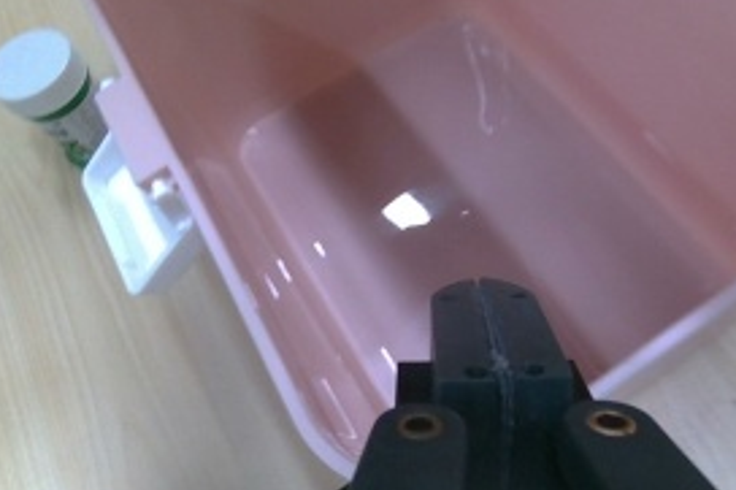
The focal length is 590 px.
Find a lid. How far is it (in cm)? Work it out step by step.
Position in the image: (33, 71)
Opposite edges: (7, 102), (68, 41)
Span in the image = √((68 - 7)² + (102 - 41)²) = 86 px
Real span ≈ 3.8 cm
Depth = focal length × real span / span in the image = 590 × 3.8 / 86 = 26.1 cm
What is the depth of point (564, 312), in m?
0.235
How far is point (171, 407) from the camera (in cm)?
24.5
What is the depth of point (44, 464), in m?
0.243
